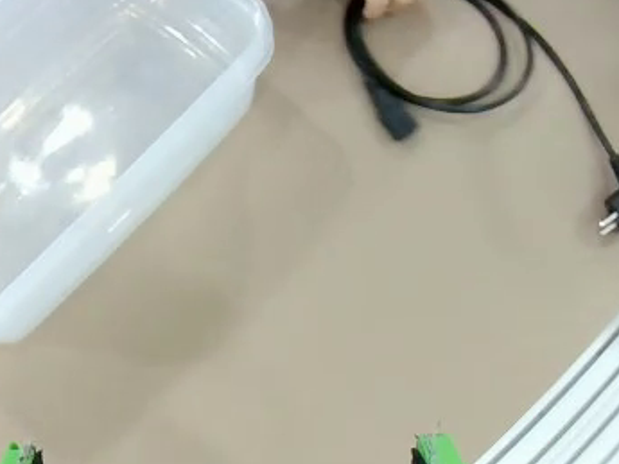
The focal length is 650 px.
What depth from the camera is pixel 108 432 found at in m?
0.459

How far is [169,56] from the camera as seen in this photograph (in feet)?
1.785

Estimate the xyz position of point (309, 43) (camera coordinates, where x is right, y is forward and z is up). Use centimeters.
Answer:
(0.3, 56.4, 16.8)

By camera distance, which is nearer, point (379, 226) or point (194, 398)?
point (194, 398)

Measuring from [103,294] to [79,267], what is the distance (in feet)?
0.151

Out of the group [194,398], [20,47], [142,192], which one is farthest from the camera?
[20,47]

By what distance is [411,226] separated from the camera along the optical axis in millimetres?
517

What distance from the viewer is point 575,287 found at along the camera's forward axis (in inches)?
20.01

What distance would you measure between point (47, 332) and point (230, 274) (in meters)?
0.153

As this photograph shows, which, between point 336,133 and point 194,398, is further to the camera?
point 336,133

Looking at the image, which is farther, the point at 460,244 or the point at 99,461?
the point at 460,244

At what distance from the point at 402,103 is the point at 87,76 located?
0.897 feet

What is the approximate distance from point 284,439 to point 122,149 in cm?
26.7

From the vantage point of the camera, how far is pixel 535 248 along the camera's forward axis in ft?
1.695

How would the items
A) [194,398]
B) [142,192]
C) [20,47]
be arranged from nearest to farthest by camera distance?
[142,192] < [194,398] < [20,47]

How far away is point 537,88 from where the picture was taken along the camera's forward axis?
561 mm

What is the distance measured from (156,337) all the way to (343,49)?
29.6cm

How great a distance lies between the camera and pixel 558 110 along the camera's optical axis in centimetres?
55.6

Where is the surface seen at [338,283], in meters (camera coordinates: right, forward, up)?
(0.022, 0.501, -0.040)

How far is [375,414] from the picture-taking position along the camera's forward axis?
47.3 cm

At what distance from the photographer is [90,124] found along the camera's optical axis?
52.4cm

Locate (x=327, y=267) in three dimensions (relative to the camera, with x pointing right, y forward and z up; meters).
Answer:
(0.014, 0.504, -0.028)

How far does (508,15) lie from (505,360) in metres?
0.322
